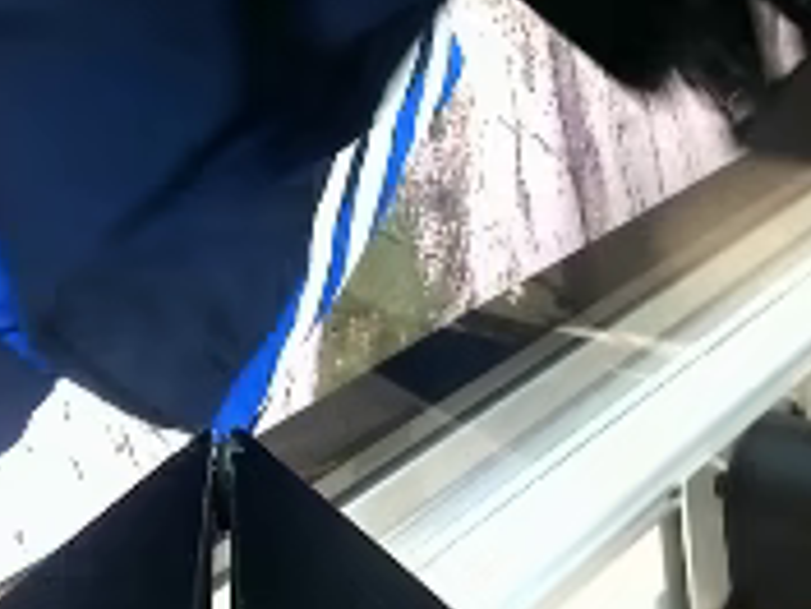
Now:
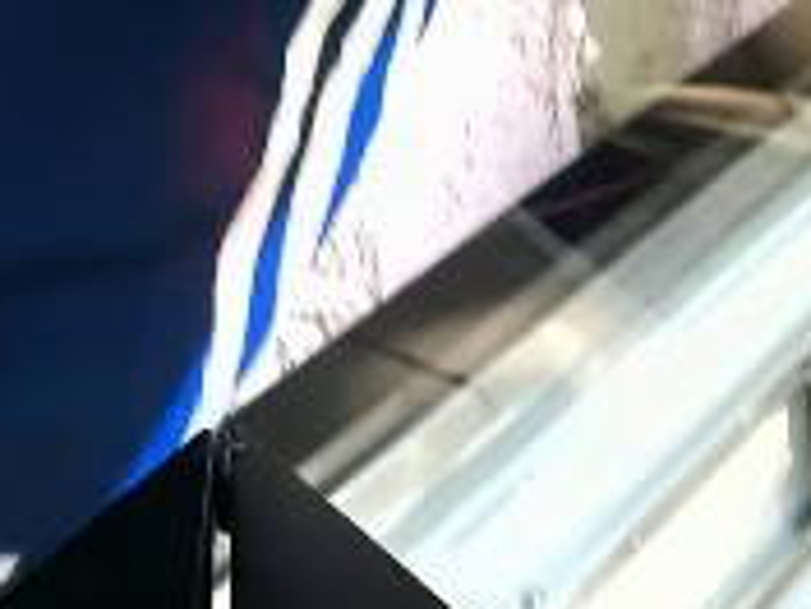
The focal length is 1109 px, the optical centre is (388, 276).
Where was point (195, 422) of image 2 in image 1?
[262, 416]
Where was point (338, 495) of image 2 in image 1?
[350, 499]
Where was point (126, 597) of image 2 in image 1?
on the gripper
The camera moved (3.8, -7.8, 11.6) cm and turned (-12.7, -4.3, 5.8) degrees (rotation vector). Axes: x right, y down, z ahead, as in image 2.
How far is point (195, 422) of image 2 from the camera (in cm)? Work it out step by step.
Match in image 1: (262, 416)
Lens distortion: small
Without the rotation = (262, 416) rotated by (12.7, 4.3, -5.8) degrees = (349, 177)
Parallax in y = 177 - 422 = -245 px
Pixels from centre = 177 - 276 = -99 px
Depth = (focal length · move down - pixels from centre · move ahead) / parallax = (1109 · (-7.8) - (-99) · 11.6) / (-245) = (-8650.2 - (-1148.4)) / (-245) = -7501.8 / (-245) = 30.6 cm
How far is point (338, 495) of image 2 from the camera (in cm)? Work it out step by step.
Match in image 1: (350, 499)
Lens distortion: small
Without the rotation = (350, 499) rotated by (12.7, 4.3, -5.8) degrees = (443, 249)
Parallax in y = 249 - 495 = -246 px
Pixels from centre = 249 - 276 = -27 px
Depth = (focal length · move down - pixels from centre · move ahead) / parallax = (1109 · (-7.8) - (-27) · 11.6) / (-246) = (-8650.2 - (-313.2)) / (-246) = -8337 / (-246) = 33.9 cm
